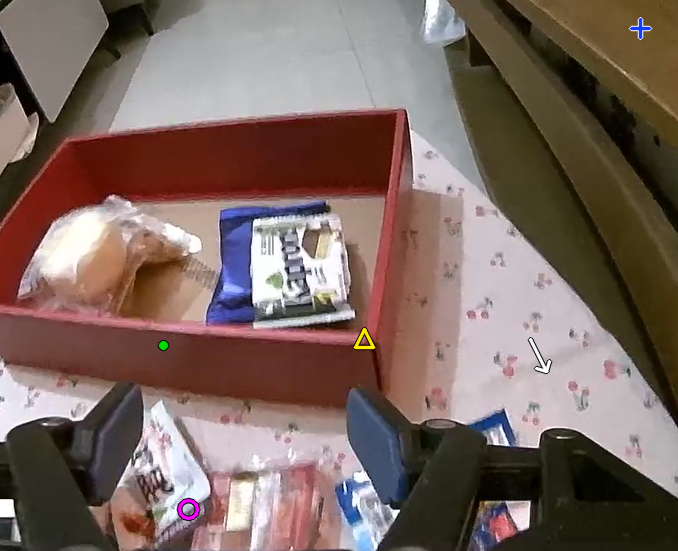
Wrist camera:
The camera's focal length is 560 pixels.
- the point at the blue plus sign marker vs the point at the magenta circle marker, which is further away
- The point at the blue plus sign marker
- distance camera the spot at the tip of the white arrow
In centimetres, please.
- 29.4 centimeters
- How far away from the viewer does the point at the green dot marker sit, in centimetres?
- 27.9 centimeters
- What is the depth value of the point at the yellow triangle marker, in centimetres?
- 24.5 centimeters
